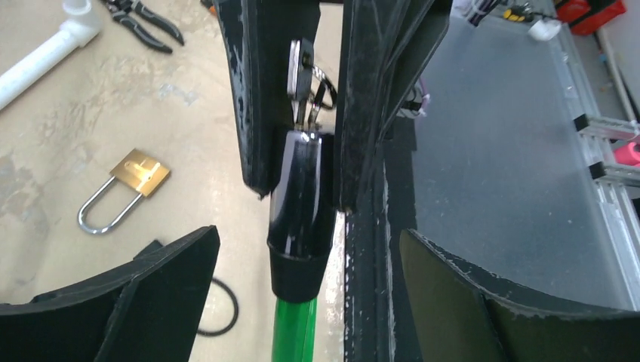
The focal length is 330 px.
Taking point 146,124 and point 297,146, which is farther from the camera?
point 146,124

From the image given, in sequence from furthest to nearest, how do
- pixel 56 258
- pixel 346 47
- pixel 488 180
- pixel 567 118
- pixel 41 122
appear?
pixel 567 118
pixel 488 180
pixel 41 122
pixel 56 258
pixel 346 47

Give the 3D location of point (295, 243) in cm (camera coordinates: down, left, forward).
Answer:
(1.8, 0.9, 9.7)

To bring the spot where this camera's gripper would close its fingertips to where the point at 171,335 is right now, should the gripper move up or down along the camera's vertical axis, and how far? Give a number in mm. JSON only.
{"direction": "down", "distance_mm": 24}

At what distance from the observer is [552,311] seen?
0.061m

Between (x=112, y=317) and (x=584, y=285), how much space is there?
68.0 cm

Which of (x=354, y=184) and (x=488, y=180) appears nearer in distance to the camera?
(x=354, y=184)

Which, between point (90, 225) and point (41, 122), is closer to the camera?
point (90, 225)

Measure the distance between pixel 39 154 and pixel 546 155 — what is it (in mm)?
823

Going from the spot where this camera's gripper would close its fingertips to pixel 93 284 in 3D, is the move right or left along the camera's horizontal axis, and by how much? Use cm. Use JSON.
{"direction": "left", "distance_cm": 5.1}

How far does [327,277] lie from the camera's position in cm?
43.8

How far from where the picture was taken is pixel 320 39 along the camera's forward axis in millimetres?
593

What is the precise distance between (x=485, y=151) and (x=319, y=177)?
58.4cm

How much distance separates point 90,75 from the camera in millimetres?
459

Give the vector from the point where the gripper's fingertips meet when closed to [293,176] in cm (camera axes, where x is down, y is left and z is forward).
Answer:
(-2.6, 0.1, -5.8)

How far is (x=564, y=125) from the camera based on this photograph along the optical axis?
678 millimetres

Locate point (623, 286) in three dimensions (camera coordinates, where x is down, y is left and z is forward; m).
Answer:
(0.178, -0.515, 0.553)

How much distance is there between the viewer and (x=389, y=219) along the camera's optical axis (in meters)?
0.487

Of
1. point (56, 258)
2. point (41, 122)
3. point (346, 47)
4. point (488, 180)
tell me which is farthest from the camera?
point (488, 180)

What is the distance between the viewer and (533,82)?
706mm

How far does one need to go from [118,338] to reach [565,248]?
670mm

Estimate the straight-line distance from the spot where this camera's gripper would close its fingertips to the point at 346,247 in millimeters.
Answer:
320

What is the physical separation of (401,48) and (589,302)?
2.099 feet

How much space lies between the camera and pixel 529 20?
2.551 ft

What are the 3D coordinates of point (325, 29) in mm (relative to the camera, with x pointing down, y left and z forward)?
(-289, -1, 607)

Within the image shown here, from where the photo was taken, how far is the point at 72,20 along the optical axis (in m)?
0.445

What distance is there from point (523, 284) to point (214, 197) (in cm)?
48.6
